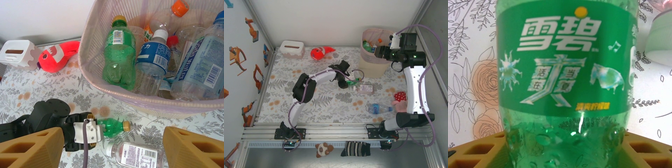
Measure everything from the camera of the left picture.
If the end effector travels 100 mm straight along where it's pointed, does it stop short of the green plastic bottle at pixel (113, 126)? yes
